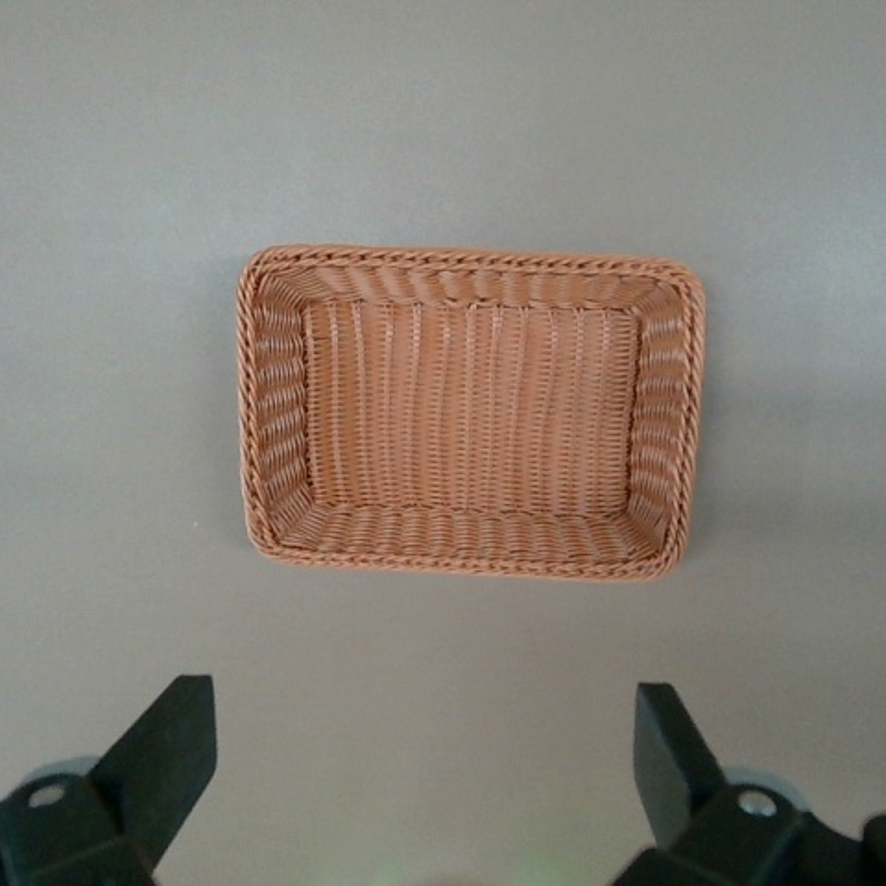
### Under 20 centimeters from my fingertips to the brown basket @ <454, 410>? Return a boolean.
False

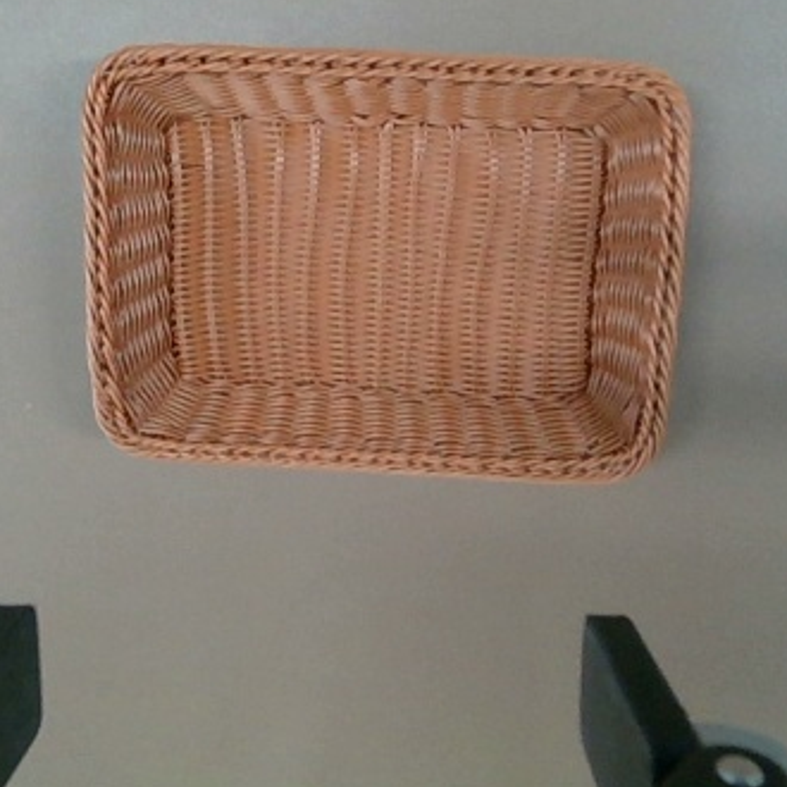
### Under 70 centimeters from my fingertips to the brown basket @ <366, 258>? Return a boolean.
True

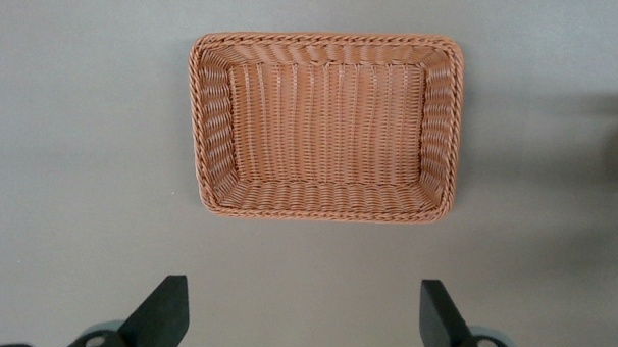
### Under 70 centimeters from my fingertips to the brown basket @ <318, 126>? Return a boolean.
True

